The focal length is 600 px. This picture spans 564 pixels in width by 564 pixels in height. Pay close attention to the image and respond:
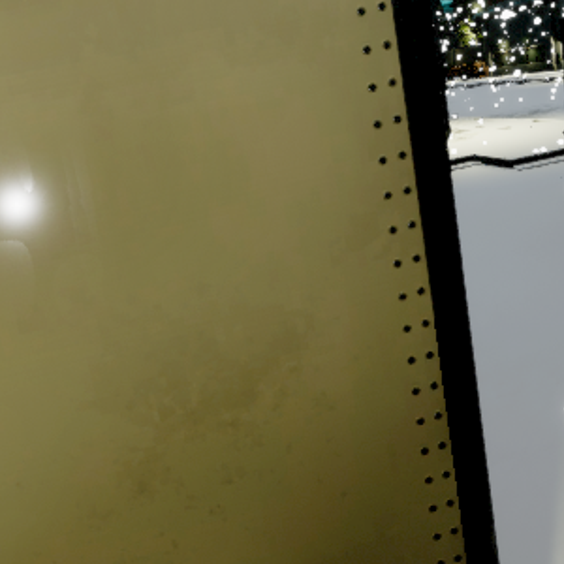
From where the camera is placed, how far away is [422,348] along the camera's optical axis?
2207 millimetres

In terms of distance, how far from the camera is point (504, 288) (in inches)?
350

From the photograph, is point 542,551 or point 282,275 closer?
point 282,275

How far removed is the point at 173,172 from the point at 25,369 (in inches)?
31.7

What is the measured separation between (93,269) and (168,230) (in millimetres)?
271

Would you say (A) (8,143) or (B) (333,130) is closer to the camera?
(A) (8,143)

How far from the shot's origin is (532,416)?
19.4ft

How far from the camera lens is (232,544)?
2.28 metres

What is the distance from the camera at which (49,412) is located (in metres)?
2.01

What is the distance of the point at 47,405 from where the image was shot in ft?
6.56

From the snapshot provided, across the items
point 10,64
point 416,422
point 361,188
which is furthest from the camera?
point 416,422

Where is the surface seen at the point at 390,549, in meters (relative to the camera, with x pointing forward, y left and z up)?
(2.41, -0.39, -0.98)

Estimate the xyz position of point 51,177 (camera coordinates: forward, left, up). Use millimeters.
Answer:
(1796, 716, 329)

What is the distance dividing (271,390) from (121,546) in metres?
0.76

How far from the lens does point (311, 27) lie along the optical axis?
5.96ft

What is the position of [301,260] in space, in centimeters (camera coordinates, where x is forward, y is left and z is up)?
(203, -6, 8)

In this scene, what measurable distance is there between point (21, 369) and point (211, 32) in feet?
4.05

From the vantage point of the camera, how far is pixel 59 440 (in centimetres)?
204

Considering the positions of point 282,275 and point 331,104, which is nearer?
point 331,104

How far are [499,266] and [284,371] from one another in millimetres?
8430

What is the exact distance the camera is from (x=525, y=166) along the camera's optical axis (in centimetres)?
1658

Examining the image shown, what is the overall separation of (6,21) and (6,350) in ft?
3.36

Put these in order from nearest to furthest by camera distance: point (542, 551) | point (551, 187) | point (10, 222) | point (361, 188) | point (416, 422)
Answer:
point (10, 222) → point (361, 188) → point (416, 422) → point (542, 551) → point (551, 187)
